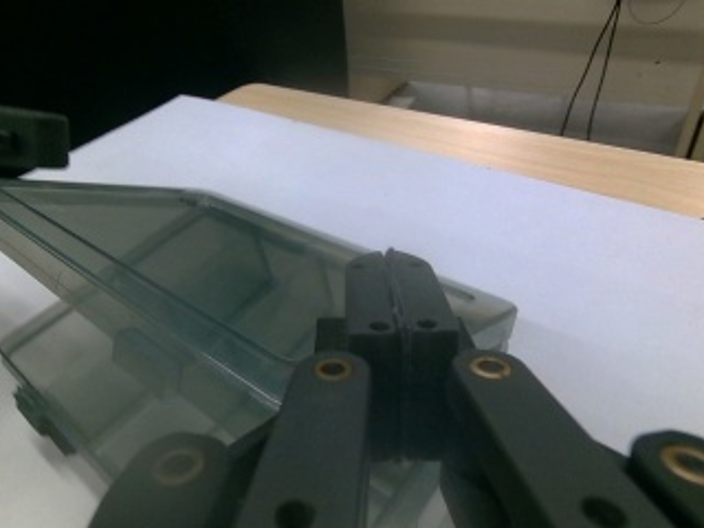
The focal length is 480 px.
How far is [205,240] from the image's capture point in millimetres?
248

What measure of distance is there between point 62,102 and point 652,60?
1332 millimetres

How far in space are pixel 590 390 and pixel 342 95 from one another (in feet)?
4.13

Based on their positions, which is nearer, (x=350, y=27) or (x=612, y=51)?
(x=612, y=51)

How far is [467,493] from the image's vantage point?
0.07m

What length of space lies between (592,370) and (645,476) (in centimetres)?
17.8

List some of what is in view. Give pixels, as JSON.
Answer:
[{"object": "raised lid", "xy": [150, 251]}]

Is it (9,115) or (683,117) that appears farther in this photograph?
(683,117)

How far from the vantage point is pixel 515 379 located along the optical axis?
68mm

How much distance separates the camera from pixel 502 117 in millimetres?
1642

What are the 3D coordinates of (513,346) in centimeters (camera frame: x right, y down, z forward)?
(7.7, 3.9, 23.0)

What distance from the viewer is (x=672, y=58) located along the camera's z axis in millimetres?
1188

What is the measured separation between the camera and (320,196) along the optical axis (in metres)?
0.35

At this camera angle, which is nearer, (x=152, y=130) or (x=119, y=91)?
(x=152, y=130)

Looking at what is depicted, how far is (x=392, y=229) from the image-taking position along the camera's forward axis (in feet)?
1.01

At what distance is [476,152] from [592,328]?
217mm

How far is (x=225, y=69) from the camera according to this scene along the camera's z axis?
100.1 centimetres

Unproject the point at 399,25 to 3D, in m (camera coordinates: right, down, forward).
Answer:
(0.149, -0.756, 1.510)
